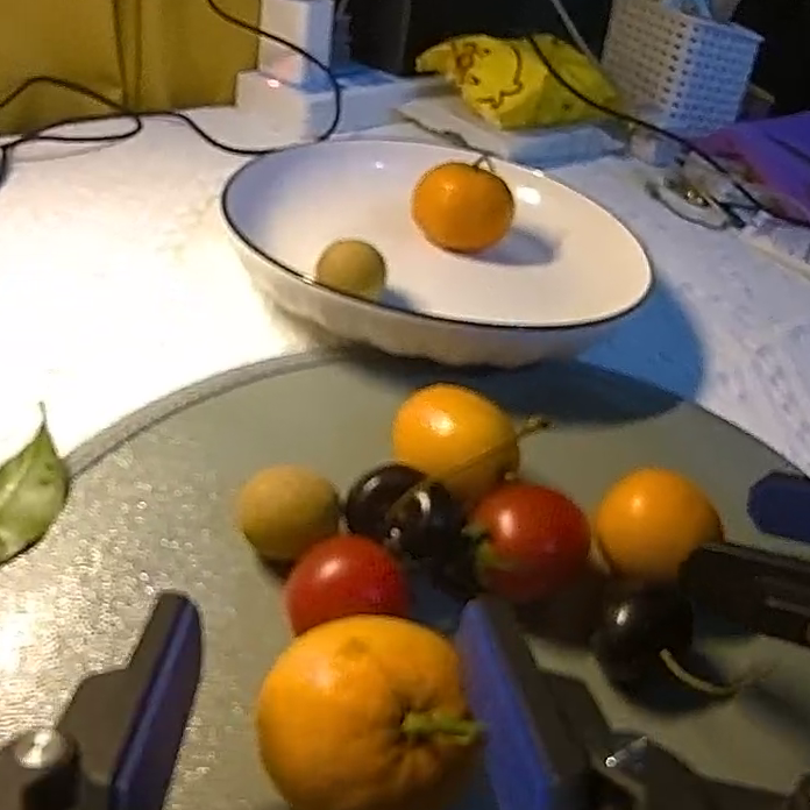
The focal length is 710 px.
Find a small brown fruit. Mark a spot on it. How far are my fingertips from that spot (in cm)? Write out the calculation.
Where the fingertips would meet: pixel (324, 624), depth ≈ 13.1 cm
Small brown fruit: pixel (288, 511), depth ≈ 16.7 cm
Forward = object depth − fingertip depth = 16.7 − 13.1 = 3.6 cm
Right of the fingertips ≈ -0.9 cm
Down from the fingertips ≈ -1.8 cm
Total distance = √(forward² + right² + down²) = √(3.6² + (-0.9)² + (-1.8)²) = 4.1 cm
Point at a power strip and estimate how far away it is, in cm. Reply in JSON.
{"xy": [319, 102], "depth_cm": 39.4}
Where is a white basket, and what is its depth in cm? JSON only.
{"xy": [681, 61], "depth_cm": 42.7}
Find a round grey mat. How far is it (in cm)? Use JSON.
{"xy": [122, 573], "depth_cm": 17.1}
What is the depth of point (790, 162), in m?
0.41
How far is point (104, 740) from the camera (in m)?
0.08
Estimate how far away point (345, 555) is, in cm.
15.3
